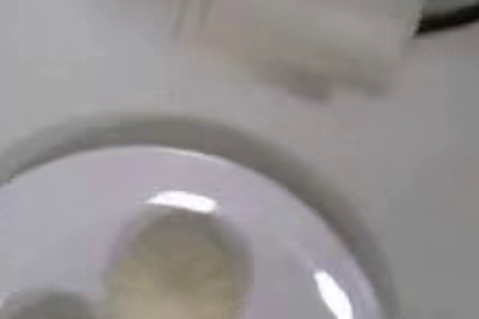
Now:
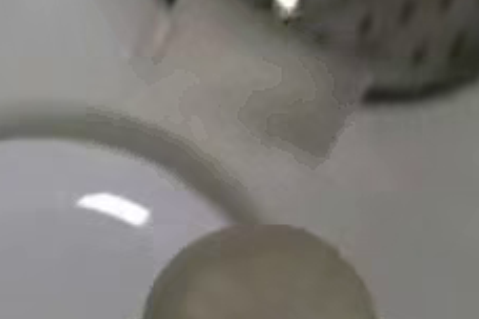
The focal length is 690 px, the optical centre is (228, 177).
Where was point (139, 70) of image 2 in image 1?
[184, 58]
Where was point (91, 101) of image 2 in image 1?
[141, 100]
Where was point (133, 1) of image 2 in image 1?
out of view
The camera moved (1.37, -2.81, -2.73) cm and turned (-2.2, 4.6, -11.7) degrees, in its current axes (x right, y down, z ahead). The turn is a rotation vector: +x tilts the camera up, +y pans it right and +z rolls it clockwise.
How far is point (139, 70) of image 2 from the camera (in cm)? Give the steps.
Same point in image 1: (184, 58)
Lens distortion: small
With the camera's turn undone = (184, 58) rotated by (2.2, -4.6, 11.7) degrees = (156, 18)
Parallax in y = 18 - 70 = -52 px
Pixels from centre = 18 - 177 = -159 px
Depth = (focal length * move down - pixels from centre * move ahead) / parallax = (690 * (-2.81) - (-159) * (-2.73)) / (-52) = (-1938.9 - 434.07) / (-52) = -2372.97 / (-52) = 45.6 cm
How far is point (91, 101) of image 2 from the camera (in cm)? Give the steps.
Same point in image 1: (141, 100)
Lens distortion: small
With the camera's turn undone = (141, 100) rotated by (2.2, -4.6, 11.7) degrees = (104, 50)
Parallax in y = 50 - 101 = -51 px
Pixels from centre = 50 - 177 = -127 px
Depth = (focal length * move down - pixels from centre * move ahead) / parallax = (690 * (-2.81) - (-127) * (-2.73)) / (-51) = (-1938.9 - 346.71) / (-51) = -2285.61 / (-51) = 44.8 cm
